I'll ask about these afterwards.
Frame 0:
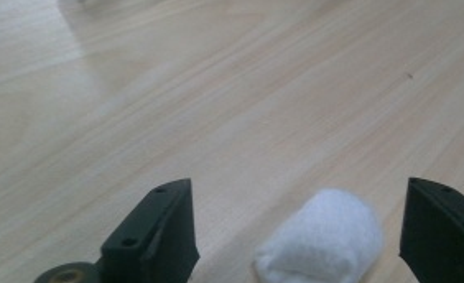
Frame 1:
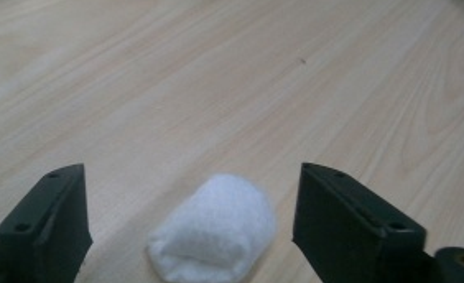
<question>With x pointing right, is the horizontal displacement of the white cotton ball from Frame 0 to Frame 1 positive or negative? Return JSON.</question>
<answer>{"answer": "negative"}</answer>
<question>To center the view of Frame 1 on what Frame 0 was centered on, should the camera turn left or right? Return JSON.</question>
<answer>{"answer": "left"}</answer>
